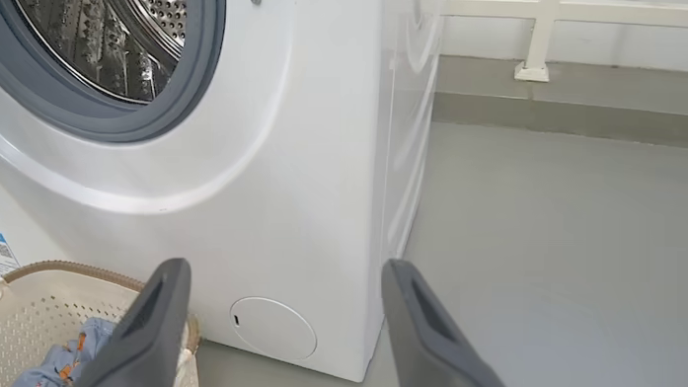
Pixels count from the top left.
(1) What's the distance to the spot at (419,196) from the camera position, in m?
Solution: Roughly 0.831 metres.
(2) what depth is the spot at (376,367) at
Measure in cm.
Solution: Maybe 59.0 centimetres.
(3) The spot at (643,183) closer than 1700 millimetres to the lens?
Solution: yes
